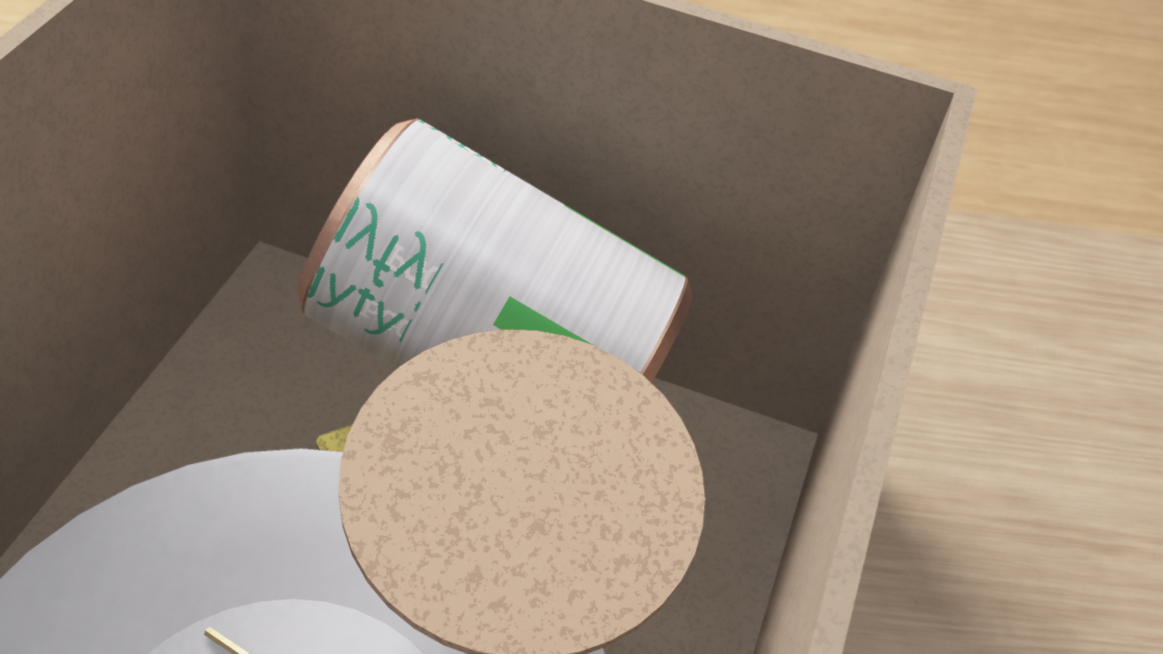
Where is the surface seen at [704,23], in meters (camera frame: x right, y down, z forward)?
(0.039, -0.095, 0.404)

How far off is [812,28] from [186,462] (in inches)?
65.87

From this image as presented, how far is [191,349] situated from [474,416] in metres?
0.19

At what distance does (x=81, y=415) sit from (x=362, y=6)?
0.17m

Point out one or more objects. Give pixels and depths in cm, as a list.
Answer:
- can (478,261): 38.7 cm

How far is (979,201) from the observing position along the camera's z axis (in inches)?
68.41

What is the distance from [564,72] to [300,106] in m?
0.11

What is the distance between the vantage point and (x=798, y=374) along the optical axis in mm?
493

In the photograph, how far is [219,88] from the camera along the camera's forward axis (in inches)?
18.56

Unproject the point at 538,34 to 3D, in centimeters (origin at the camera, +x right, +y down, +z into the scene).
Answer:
(-1.4, -9.7, 42.8)

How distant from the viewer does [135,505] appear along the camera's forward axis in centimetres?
38.2

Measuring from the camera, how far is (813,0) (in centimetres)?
203.7

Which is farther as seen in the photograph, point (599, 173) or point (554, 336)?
point (599, 173)

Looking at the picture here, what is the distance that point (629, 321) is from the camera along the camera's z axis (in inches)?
15.42

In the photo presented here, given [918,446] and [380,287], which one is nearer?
[380,287]

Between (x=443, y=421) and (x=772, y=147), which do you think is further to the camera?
(x=772, y=147)

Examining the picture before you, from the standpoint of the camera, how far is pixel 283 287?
53.2 cm

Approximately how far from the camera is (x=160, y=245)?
0.47m
